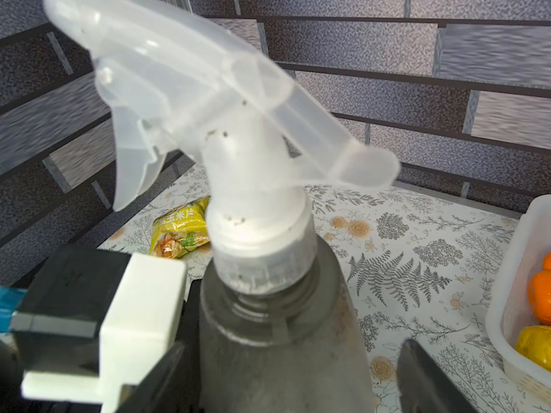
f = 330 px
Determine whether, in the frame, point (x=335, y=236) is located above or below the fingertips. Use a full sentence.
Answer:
In the frame, point (x=335, y=236) is above the fingertips.
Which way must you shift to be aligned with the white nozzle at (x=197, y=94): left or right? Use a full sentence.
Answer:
Relative to the gripper, the white nozzle at (x=197, y=94) is on the left.
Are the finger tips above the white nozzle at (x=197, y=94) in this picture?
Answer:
No.
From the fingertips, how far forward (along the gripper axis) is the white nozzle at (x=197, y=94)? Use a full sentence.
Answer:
Counting only the direction the gripper points, the white nozzle at (x=197, y=94) is ahead of the jaw tips by 0.4 in.
